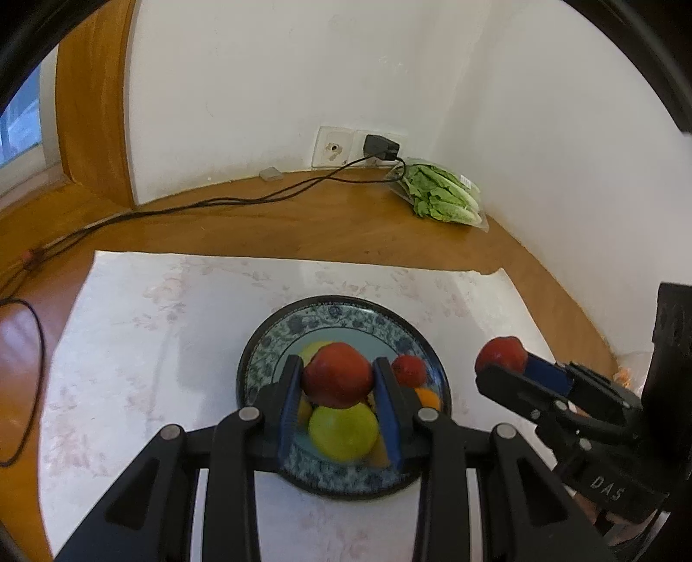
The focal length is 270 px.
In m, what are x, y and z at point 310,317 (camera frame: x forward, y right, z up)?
(0.233, -0.021, -0.020)

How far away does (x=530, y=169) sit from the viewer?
1.530ft

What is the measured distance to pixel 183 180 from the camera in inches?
13.20

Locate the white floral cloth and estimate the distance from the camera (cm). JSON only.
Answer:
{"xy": [152, 329], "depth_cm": 19.3}

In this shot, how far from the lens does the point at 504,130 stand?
47.2 centimetres

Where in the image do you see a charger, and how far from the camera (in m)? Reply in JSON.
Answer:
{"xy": [380, 147], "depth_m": 0.467}

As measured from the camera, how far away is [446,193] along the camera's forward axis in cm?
45.9

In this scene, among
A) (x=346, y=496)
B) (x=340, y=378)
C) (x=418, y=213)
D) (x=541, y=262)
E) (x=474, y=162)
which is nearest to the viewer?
(x=340, y=378)

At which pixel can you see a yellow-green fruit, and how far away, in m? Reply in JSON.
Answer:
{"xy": [343, 432], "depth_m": 0.142}

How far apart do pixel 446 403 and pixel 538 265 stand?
54.5cm

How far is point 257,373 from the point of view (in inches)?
7.32

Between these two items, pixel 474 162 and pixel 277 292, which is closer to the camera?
pixel 277 292

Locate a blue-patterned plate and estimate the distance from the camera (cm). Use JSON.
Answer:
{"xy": [328, 313], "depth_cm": 24.1}

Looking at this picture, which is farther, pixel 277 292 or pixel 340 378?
pixel 277 292

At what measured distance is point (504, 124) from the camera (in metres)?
0.463

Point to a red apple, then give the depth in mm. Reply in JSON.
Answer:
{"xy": [337, 378], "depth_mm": 100}

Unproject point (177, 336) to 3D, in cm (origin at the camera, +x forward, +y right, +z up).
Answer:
(19.8, -13.4, -3.5)

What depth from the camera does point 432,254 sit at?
387 millimetres

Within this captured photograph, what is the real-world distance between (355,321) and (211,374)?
136 mm

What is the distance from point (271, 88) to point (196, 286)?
320 millimetres

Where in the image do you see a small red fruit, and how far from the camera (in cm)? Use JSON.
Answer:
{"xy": [409, 369], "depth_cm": 19.9}

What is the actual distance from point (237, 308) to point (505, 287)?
391 mm

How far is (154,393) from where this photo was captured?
15.9 cm
